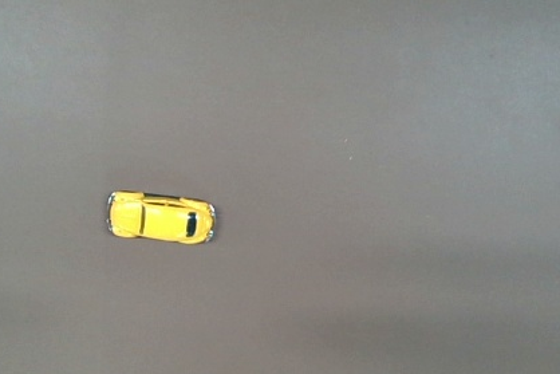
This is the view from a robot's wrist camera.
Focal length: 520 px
Quick one: depth of the yellow beetle car, in inches? 20.8
Any idea how wide the yellow beetle car is, in inches? 1.7
What would a ruler say the yellow beetle car is, lengthwise, in inches? 4.4
